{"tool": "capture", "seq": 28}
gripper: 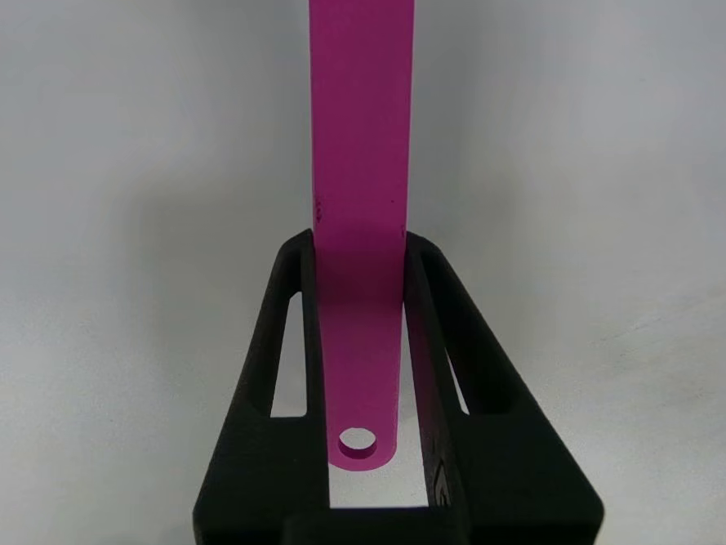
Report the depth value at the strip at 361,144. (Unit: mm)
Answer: ~108mm.
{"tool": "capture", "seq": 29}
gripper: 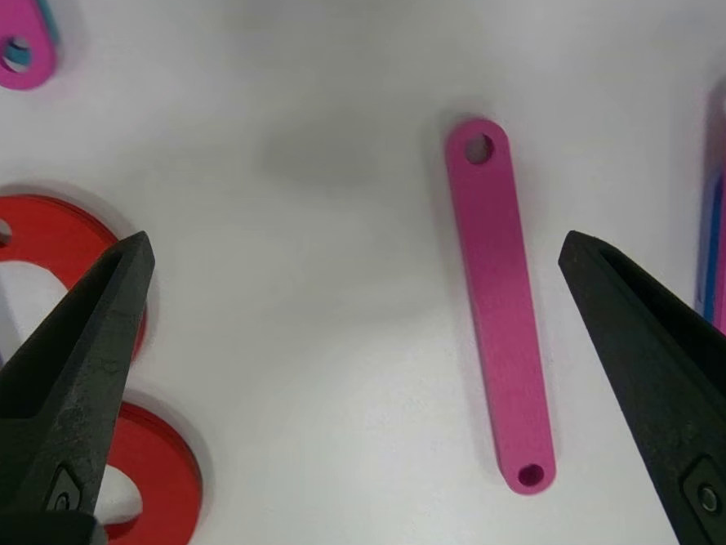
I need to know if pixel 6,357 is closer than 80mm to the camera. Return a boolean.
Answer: False
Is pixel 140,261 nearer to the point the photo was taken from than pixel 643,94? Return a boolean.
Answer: True
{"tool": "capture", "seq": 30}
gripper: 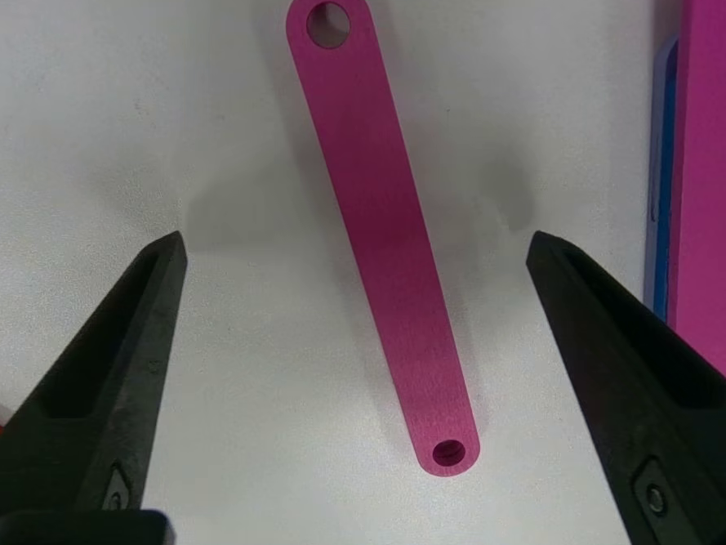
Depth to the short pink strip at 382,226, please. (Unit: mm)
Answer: ~125mm.
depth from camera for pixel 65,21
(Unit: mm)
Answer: ~107mm.
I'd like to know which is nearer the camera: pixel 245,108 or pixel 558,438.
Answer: Pixel 245,108.
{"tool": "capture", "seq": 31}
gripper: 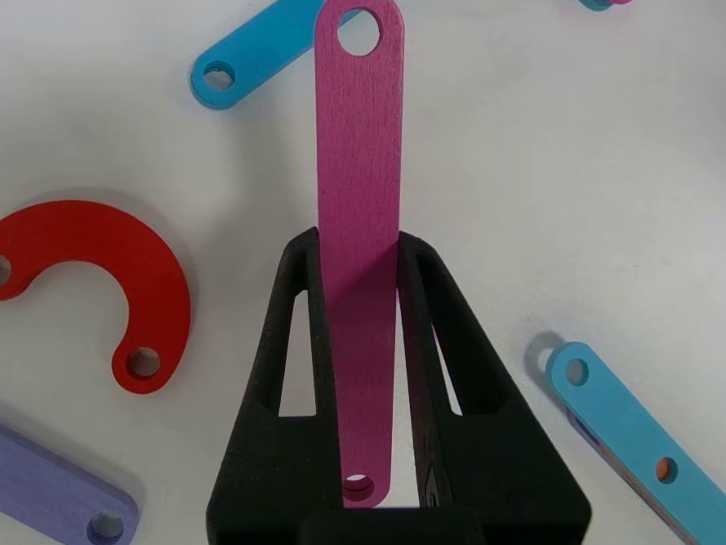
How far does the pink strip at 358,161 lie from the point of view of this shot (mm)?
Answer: ~113mm.
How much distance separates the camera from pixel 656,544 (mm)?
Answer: ~207mm.
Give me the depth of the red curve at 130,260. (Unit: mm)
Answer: ~155mm.
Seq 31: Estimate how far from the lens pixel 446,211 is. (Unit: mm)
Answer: ~195mm.
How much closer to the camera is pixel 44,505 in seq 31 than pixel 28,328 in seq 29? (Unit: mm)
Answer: 23mm.
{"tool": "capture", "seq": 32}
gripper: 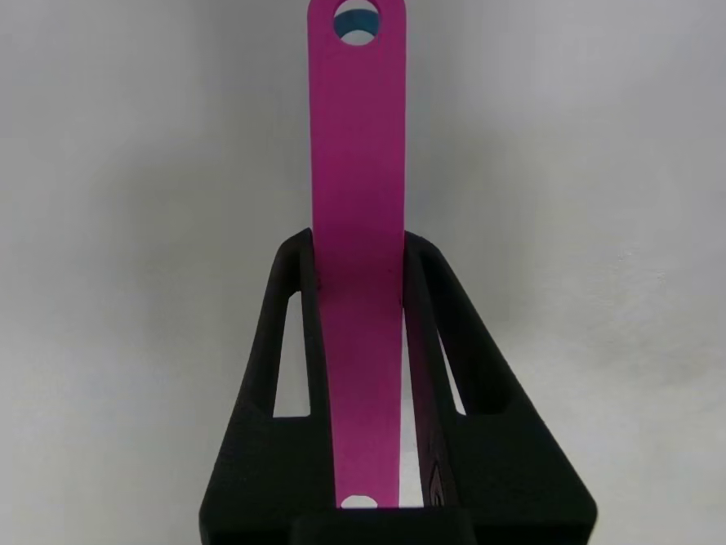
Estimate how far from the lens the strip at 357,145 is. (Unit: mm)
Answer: ~107mm.
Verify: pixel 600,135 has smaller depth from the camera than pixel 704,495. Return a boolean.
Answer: True
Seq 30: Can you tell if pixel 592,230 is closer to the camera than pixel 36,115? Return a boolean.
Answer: False
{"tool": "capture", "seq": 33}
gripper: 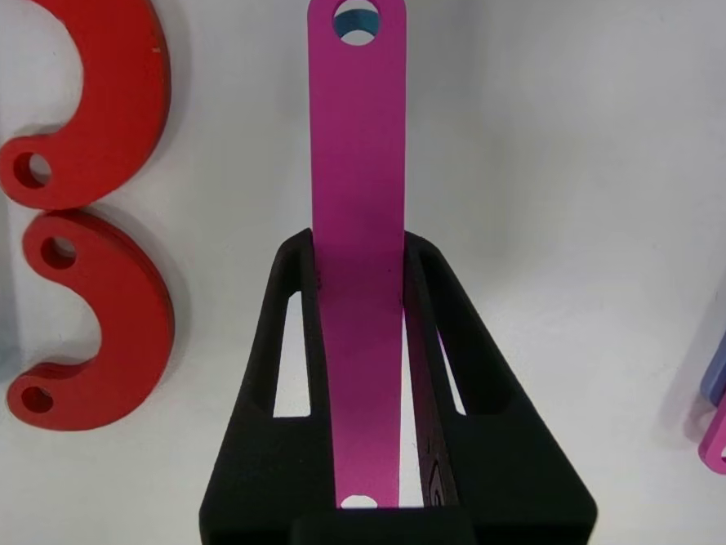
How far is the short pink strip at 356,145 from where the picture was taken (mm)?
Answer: ~107mm.
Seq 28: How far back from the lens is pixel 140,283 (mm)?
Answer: ~142mm.
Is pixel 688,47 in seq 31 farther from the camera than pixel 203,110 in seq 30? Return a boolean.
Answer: True
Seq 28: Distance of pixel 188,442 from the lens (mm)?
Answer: ~148mm.
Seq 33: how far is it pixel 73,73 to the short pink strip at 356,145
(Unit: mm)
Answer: ~82mm.
